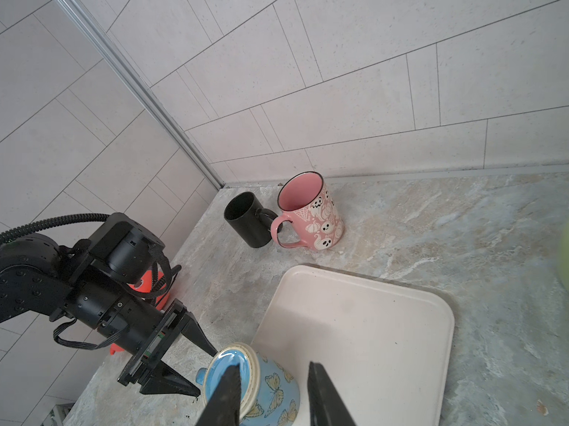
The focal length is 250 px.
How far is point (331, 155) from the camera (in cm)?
55.7
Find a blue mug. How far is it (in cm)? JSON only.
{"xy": [270, 401], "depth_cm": 29.2}
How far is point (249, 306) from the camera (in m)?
0.500
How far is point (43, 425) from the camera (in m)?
0.597
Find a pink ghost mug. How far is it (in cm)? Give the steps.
Pixel: (312, 213)
Endpoints: (286, 183), (316, 250)
Size in the image = √((316 − 286)² + (250 − 183)²) = 73 px
Actual size ≈ 13.1 cm
Distance = focal length × actual size ÷ size in the image = 250 × 13.1 ÷ 73 = 44.9 cm
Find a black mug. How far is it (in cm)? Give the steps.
Pixel: (248, 216)
Endpoints: (232, 199), (271, 238)
Size in the image = √((271 − 232)² + (238 − 199)²) = 55 px
Actual size ≈ 12.3 cm
Distance = focal length × actual size ÷ size in the image = 250 × 12.3 ÷ 55 = 55.9 cm
